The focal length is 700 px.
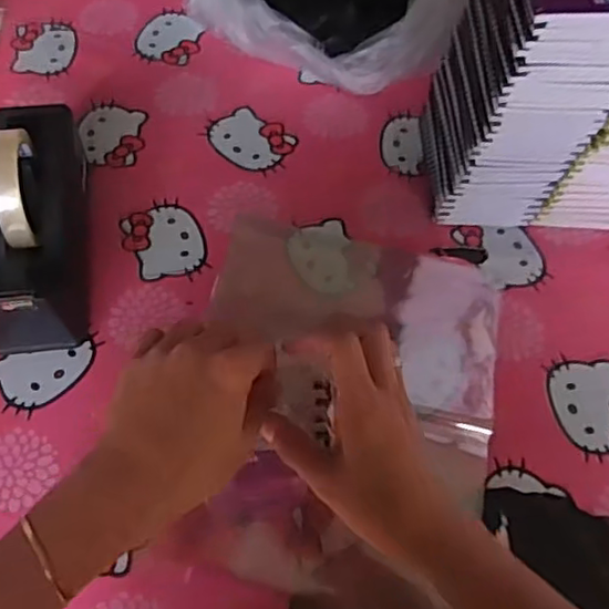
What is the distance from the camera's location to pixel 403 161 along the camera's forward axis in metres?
0.72

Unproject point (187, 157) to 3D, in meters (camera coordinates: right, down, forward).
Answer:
(-0.120, -0.151, 0.698)

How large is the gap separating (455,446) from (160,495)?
0.30m

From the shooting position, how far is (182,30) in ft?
2.55

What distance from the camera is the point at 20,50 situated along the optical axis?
2.452 ft

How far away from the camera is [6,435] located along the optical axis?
1.848ft

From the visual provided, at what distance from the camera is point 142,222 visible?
2.170 ft

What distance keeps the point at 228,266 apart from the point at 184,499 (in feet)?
1.02

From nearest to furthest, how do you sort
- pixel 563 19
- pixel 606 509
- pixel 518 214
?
pixel 563 19 → pixel 606 509 → pixel 518 214

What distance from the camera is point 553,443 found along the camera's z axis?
60.4 centimetres

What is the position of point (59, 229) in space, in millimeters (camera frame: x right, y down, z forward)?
(-207, -63, 570)

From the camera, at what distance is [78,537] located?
34.6 centimetres

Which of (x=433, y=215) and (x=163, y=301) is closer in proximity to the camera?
(x=163, y=301)

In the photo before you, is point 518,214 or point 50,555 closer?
point 50,555

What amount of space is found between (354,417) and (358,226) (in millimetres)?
305

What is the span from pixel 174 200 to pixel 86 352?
17.2cm

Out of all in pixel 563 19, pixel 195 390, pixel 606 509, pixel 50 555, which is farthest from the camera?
pixel 606 509

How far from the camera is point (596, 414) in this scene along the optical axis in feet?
2.03

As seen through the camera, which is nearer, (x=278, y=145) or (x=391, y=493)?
(x=391, y=493)

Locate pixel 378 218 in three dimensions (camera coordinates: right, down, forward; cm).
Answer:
(7.2, -8.5, 68.4)

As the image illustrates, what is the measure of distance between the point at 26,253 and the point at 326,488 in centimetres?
31.6

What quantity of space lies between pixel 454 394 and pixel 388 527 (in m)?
0.22

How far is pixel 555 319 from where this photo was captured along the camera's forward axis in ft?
2.15
